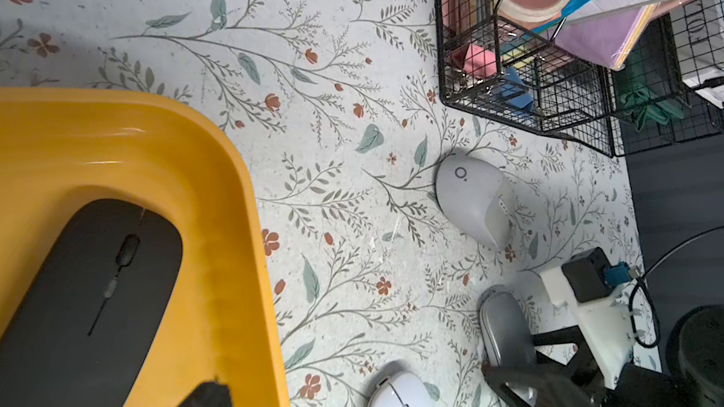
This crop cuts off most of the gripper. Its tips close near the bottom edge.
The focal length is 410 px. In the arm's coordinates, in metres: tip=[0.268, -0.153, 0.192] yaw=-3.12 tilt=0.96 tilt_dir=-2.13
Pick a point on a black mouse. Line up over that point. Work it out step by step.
Black mouse: at (63, 368)
Where the gripper would land: (186, 341)
Offset right in the image ≈ -0.055 m
Offset up in the image ≈ -0.005 m
Image right, in the arm's axes = (cos(yaw), sin(yaw)) = (cos(-3.12), sin(-3.12)) = (-1.000, -0.022)
Image up, in the arm's axes = (-sin(yaw), cos(yaw)) = (0.022, -1.000)
Move = offset right × image right + offset up × image up = -0.055 × (-1.000, -0.022) + (-0.005) × (0.022, -1.000) = (0.055, 0.006) m
Target = tip + move = (0.268, -0.153) + (0.055, 0.006) = (0.323, -0.147) m
Distance to move = √(0.055² + 0.006²) = 0.055 m
Lined up already (within 0.02 m)? 0.055 ≥ 0.02, so no
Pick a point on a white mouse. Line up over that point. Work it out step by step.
White mouse: at (472, 187)
Where the gripper would land: (186, 341)
Offset right in the image ≈ 0.226 m
Offset up in the image ≈ 0.111 m
Image right, in the arm's axes = (cos(yaw), sin(yaw)) = (cos(-3.12), sin(-3.12)) = (-1.000, -0.022)
Image up, in the arm's axes = (-sin(yaw), cos(yaw)) = (0.022, -1.000)
Move = offset right × image right + offset up × image up = 0.226 × (-1.000, -0.022) + 0.111 × (0.022, -1.000) = (-0.224, -0.116) m
Target = tip + move = (0.268, -0.153) + (-0.224, -0.116) = (0.044, -0.269) m
Distance to move = √((-0.224)² + (-0.116)²) = 0.252 m
Lined up already (within 0.02 m)? 0.252 ≥ 0.02, so no
